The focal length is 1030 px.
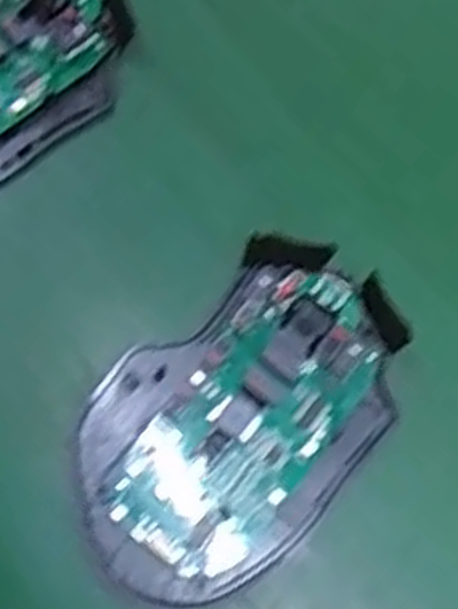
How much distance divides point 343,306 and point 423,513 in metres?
0.07

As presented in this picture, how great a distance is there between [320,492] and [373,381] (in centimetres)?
3.7

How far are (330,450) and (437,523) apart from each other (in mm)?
38

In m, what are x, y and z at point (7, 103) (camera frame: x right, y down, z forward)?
(-0.073, -0.067, 0.333)

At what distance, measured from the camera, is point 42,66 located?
338 millimetres

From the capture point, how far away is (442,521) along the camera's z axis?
0.32 metres

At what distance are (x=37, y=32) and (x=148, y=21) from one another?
3.9 centimetres

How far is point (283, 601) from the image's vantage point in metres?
0.31

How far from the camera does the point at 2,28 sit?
0.34 metres

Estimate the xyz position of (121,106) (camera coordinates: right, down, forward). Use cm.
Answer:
(-3.7, -6.8, 34.8)

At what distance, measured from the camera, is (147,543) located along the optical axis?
301 millimetres

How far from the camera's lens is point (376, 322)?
0.32m

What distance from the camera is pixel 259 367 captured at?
316 mm

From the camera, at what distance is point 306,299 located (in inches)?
12.63

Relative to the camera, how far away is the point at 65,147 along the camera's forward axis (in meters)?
0.34

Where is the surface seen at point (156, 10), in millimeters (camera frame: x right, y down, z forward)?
(-25, -103, 353)

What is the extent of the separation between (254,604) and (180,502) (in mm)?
36
